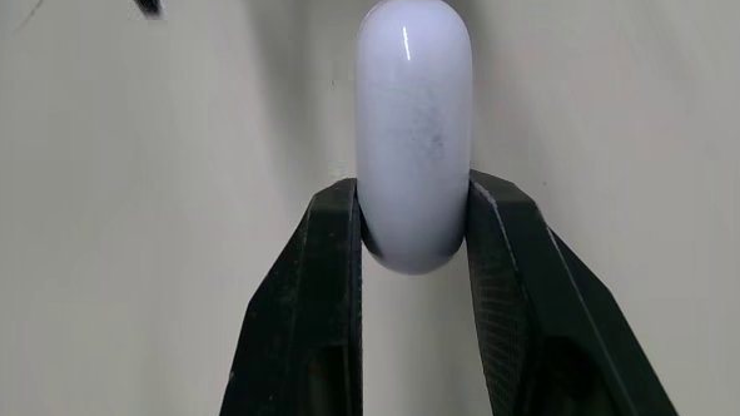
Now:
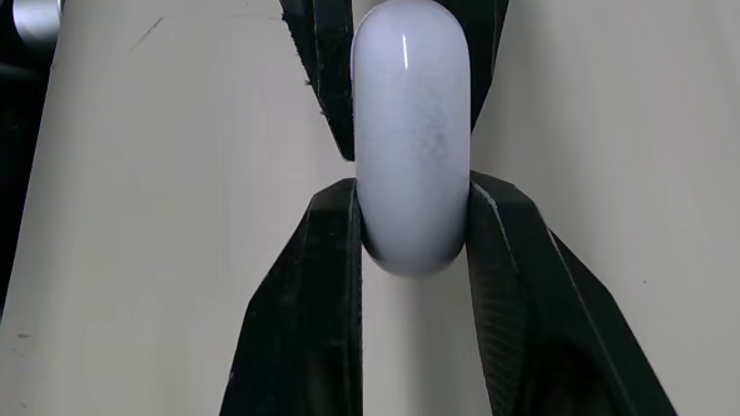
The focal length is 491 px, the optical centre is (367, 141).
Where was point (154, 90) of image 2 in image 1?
[34, 55]
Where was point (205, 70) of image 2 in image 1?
[87, 28]
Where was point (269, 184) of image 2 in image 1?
[165, 134]
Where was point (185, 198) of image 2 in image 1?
[78, 160]
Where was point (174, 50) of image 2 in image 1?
[51, 12]
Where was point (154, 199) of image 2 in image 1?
[45, 166]
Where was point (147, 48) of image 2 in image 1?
[21, 13]
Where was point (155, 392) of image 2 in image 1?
[67, 360]
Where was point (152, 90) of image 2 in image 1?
[31, 56]
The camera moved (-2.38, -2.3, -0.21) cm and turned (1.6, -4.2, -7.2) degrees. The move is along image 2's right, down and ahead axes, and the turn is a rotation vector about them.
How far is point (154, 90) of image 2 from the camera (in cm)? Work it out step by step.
Same point in image 1: (34, 55)
Lens distortion: small
Corrected for the turn = (34, 55) rotated by (-1.6, 4.2, 7.2) degrees = (97, 36)
Disparity in x = 97 - 154 = -57 px
Pixels from centre = 97 - 367 = -270 px
Depth = (focal length * move right - pixels from centre * move ahead) / disparity = (491 * (-2.38) - (-270) * (-0.21)) / (-57) = (-1168.58 - 56.7) / (-57) = -1225.28 / (-57) = 21.5 cm
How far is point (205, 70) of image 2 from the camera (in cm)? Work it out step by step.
Same point in image 1: (87, 28)
Lens distortion: small
Corrected for the turn = (87, 28) rotated by (-1.6, 4.2, 7.2) degrees = (149, 16)
Disparity in x = 149 - 205 = -56 px
Pixels from centre = 149 - 367 = -218 px
Depth = (focal length * move right - pixels from centre * move ahead) / disparity = (491 * (-2.38) - (-218) * (-0.21)) / (-56) = (-1168.58 - 45.78) / (-56) = -1214.36 / (-56) = 21.7 cm
